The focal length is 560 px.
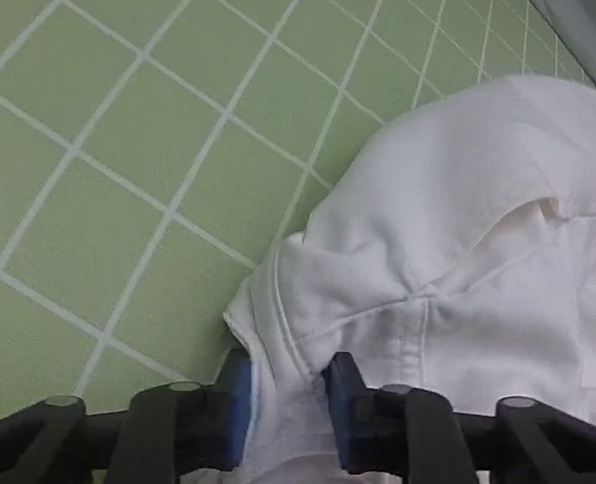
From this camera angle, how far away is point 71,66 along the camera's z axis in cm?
17.1

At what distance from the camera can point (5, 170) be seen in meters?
0.15

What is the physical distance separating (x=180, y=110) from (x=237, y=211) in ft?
0.14

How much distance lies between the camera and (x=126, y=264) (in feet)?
0.55

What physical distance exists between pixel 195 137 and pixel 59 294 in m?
0.07

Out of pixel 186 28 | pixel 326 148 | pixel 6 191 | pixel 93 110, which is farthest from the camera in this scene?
pixel 326 148

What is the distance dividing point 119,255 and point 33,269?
0.03m

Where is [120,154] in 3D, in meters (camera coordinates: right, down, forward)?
(-0.058, -0.028, 0.175)

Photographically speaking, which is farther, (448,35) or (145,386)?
(448,35)

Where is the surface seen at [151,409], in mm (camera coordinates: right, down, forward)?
(-25, 29, 92)

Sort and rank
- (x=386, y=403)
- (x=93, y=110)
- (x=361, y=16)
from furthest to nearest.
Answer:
(x=361, y=16), (x=93, y=110), (x=386, y=403)

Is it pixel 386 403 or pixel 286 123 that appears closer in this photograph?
pixel 386 403

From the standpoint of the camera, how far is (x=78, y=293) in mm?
157

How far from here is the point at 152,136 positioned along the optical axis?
0.18 meters

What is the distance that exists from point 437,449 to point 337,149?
0.16 meters

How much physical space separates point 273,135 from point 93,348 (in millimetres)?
105

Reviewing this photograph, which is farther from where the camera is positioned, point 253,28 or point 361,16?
point 361,16

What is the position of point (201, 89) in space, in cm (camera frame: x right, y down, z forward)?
(-3.5, -5.6, 19.9)

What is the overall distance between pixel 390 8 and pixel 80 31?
16.8 centimetres

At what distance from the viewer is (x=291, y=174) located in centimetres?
21.2

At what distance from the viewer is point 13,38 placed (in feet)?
0.53

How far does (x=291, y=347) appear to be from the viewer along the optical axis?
0.453 feet

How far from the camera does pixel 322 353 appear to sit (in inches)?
5.42
